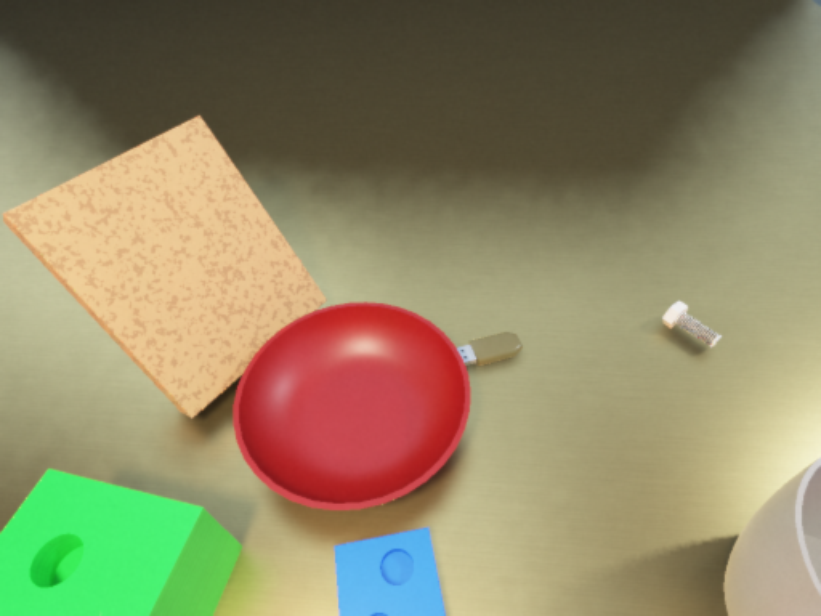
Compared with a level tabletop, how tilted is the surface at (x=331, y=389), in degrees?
0°.
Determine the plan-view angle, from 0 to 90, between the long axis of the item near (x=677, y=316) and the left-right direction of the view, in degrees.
52°.
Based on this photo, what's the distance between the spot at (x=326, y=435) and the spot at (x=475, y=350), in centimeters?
10.4 cm.
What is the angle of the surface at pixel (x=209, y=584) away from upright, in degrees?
0°.
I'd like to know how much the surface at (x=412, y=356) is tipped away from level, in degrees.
39°.
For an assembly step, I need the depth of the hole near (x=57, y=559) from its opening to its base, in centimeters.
1.6 cm.
